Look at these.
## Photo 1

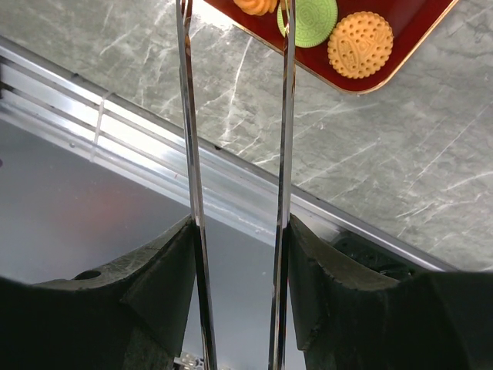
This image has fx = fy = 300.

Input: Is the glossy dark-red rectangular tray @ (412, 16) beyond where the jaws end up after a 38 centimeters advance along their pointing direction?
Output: No.
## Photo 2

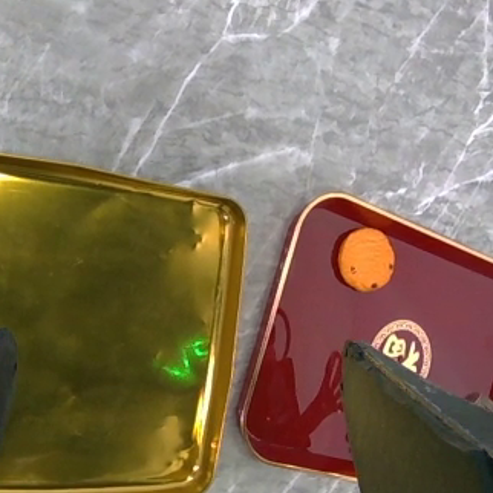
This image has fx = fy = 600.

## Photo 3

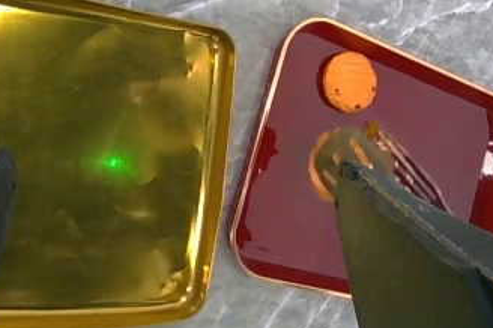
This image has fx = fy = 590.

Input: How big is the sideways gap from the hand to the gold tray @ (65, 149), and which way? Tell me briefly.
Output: Best guess: 6.8 centimeters to the left.
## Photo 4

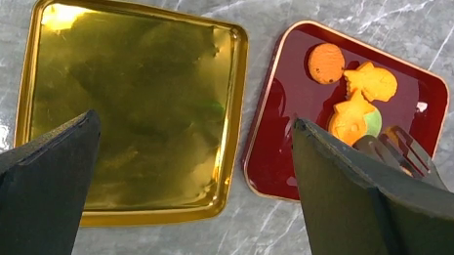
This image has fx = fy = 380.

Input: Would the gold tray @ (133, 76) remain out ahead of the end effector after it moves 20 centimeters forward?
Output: No.
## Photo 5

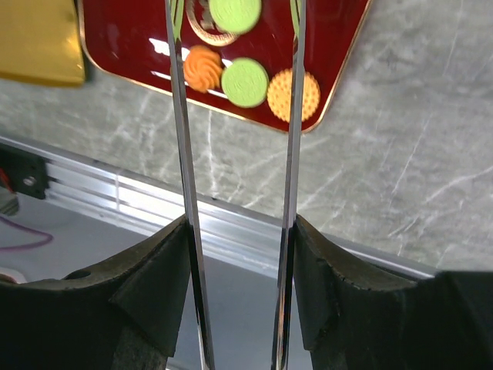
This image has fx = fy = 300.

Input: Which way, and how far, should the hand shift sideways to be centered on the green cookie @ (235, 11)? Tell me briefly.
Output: Maybe 1.1 centimeters to the left.
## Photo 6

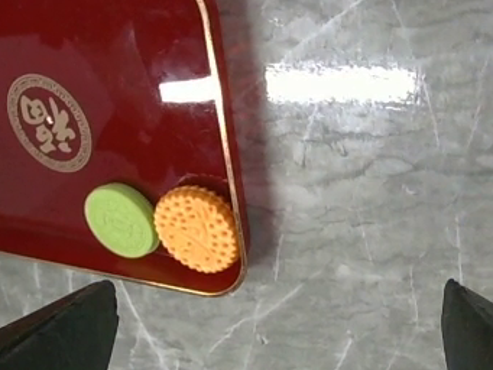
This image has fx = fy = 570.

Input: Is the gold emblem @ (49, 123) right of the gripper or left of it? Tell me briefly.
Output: Easy: left.
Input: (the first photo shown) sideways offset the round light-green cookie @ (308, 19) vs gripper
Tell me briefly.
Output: Looks like 4.6 centimeters to the right.
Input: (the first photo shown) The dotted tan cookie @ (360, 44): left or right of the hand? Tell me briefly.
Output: Right.
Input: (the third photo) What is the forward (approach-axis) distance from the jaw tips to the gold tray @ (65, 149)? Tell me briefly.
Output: About 10.4 centimeters.
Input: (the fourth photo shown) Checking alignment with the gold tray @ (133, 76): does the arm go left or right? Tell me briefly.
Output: Left, I think.
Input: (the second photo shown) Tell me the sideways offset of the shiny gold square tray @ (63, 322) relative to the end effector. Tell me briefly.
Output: 6.8 centimeters to the left, roughly.
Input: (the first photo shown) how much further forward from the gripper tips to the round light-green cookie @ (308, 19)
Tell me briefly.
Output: Estimated 15.8 centimeters.
